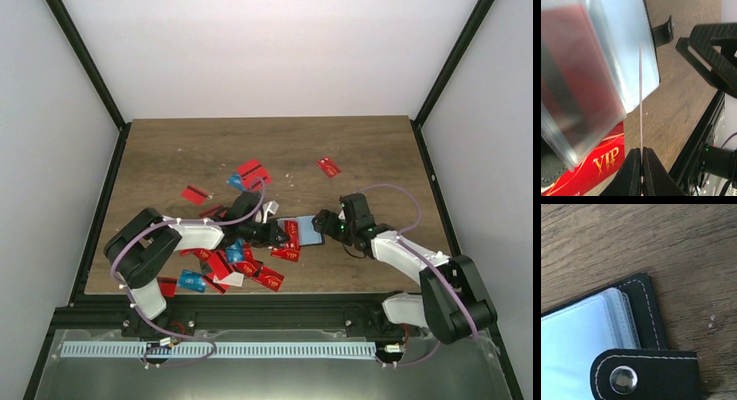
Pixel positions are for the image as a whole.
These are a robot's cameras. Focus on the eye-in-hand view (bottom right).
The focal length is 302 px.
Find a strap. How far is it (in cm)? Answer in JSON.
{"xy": [674, 385], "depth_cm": 10.8}
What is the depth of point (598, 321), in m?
0.135
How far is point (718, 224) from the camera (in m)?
0.120
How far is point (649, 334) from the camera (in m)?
0.130
